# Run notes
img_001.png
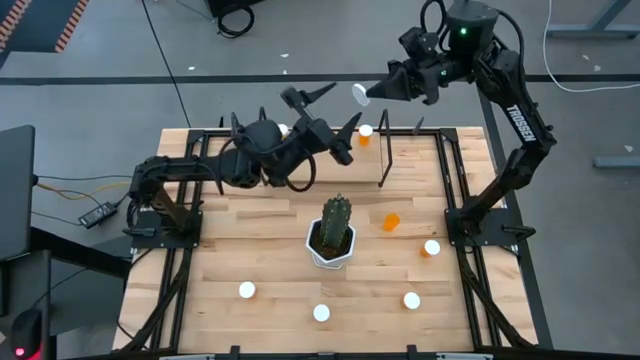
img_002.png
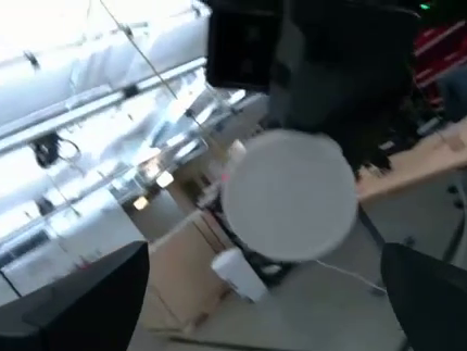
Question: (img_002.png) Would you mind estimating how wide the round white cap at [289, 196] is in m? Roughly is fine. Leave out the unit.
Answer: 0.04

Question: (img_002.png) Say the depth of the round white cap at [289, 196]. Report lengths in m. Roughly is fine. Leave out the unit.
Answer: 0.12

